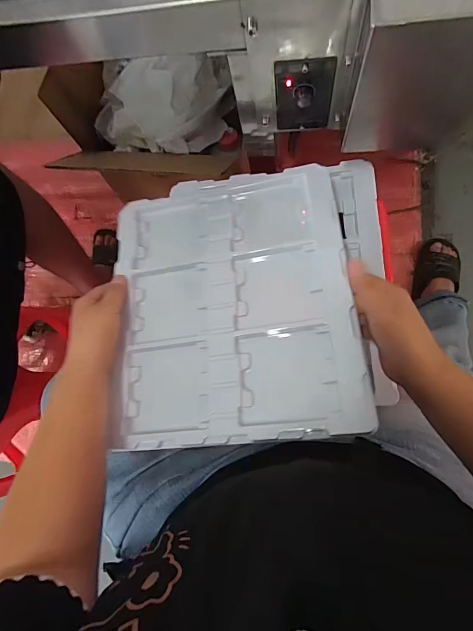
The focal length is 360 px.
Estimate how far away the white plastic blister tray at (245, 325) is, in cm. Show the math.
Edges: (240, 176), (240, 445)
Physical span ≈ 31.1 cm
Span in the image = 445 − 176 = 269 px
Depth = focal length × physical span / span in the image = 360 × 31.1 / 269 = 41.6 cm
